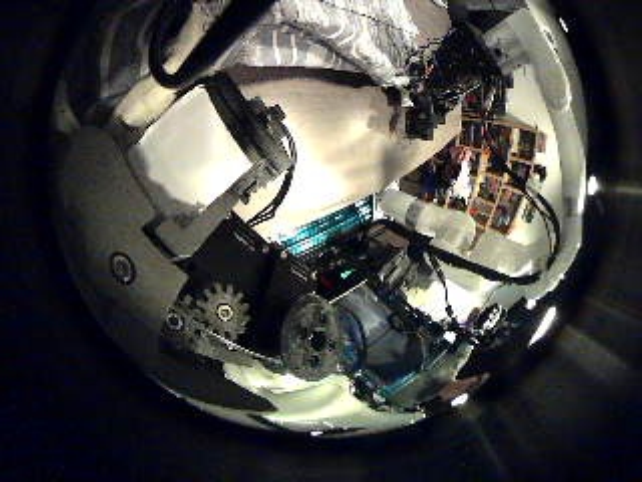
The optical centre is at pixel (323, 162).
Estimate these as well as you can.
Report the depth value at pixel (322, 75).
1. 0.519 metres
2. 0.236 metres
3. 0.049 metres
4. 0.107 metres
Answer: 2
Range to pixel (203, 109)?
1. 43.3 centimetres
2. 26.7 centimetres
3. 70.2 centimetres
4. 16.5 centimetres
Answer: 4
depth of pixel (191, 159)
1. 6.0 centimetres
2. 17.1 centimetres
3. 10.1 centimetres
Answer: 2
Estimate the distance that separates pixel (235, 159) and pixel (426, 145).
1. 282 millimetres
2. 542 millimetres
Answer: 2
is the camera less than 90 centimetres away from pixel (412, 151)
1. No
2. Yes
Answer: 2
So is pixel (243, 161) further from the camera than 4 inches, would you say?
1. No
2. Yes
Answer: 2
